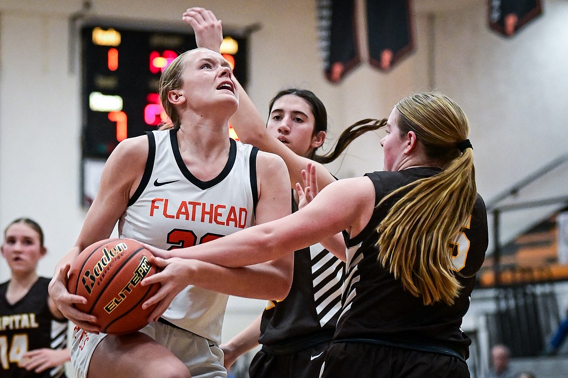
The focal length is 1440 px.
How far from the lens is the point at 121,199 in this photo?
5.63 meters

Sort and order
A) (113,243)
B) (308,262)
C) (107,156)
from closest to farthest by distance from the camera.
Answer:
(113,243), (308,262), (107,156)

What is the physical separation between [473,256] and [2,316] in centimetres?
669

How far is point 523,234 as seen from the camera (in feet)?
71.2

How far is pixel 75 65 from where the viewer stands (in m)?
20.0

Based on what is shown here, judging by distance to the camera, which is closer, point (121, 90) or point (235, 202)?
point (235, 202)

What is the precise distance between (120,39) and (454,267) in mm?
14501

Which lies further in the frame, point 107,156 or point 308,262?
point 107,156

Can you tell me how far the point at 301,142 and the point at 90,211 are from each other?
2.39 metres

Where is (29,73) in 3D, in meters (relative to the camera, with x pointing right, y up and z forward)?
(-3.50, 1.58, 19.81)

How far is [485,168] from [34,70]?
731 cm

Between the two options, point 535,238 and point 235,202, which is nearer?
point 235,202

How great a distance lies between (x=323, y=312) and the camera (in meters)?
7.04

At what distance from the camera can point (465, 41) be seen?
23.2 meters

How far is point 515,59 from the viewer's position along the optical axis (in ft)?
73.9

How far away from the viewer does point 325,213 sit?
500cm

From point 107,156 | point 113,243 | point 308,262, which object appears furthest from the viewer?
point 107,156

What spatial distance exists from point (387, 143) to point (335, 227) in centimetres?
61

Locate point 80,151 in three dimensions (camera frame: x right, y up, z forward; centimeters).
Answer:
(-274, 50, 1947)

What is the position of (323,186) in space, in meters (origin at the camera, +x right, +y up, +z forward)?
(0.19, 0.01, 6.88)

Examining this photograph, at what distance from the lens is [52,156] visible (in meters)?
19.5

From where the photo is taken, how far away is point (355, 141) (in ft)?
72.5

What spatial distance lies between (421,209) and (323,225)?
1.14ft
